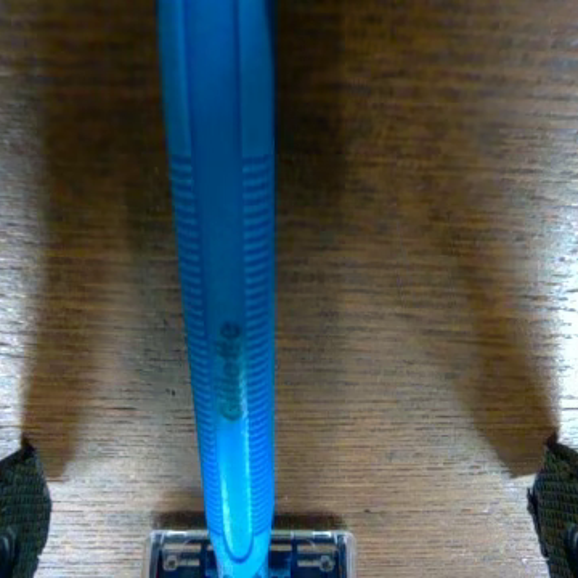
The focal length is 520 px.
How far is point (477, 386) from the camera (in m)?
0.086
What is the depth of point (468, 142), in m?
0.062
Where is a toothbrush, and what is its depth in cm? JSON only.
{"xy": [214, 31], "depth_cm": 4.4}
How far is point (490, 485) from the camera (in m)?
0.102
